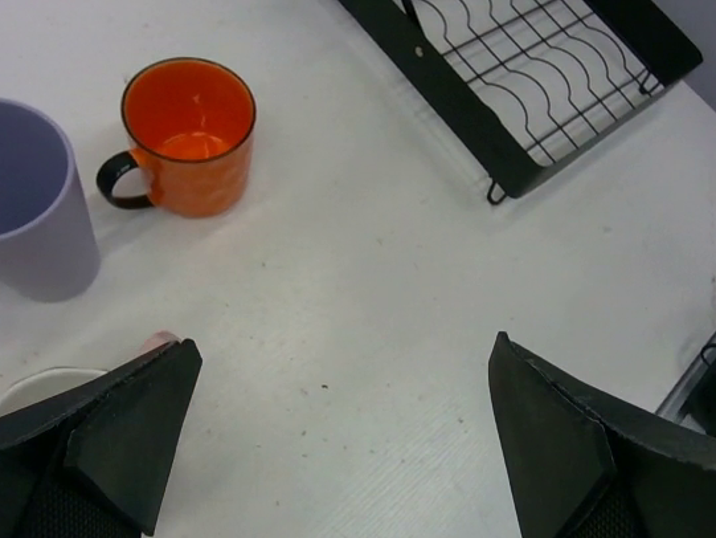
**Give a pixel on an orange mug, and its distance along the optical axis in centimeters.**
(189, 131), 42.3 cm

**Where in the image can you see the lavender cup?**
(5, 191)

**Work out how far point (679, 345) is from the camera's viewpoint.**
I'd estimate 47.3 cm.

